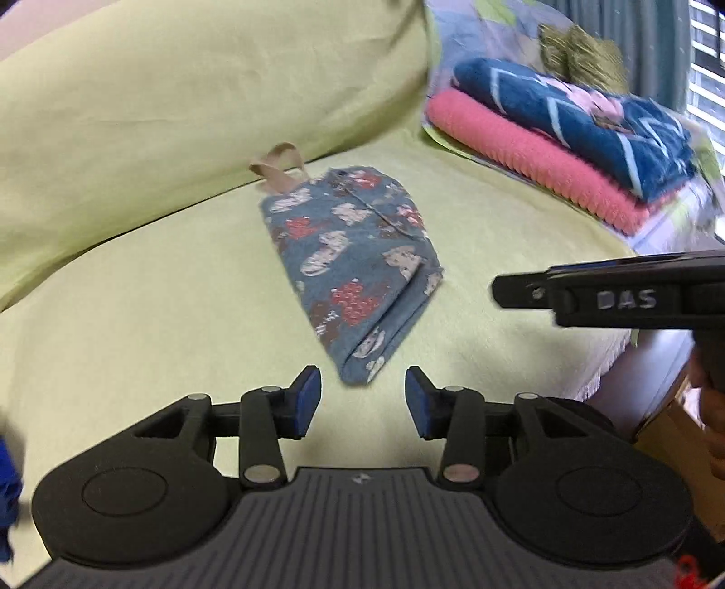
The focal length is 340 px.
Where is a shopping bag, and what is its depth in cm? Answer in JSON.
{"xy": [353, 262], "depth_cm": 30.3}
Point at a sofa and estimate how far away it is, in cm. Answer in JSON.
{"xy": [136, 294], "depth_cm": 37.3}
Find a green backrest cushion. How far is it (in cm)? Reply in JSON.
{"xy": [204, 90], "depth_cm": 45.1}
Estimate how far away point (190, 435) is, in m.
0.072
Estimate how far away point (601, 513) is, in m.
0.040
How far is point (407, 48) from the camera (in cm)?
56.9
